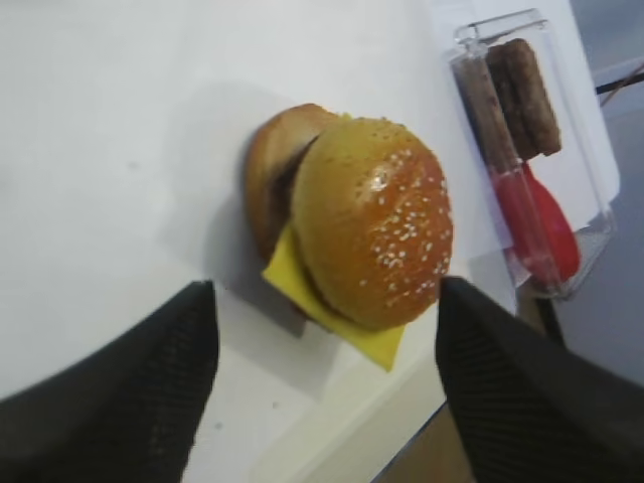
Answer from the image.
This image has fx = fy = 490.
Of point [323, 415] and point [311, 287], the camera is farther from point [323, 415].
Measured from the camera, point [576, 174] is 42.0 centimetres away.
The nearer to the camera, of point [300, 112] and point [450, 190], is point [300, 112].
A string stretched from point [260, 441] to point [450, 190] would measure 20.0 centimetres.
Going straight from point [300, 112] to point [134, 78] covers 7.4 centimetres.
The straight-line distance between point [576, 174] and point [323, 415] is 30.9 centimetres.
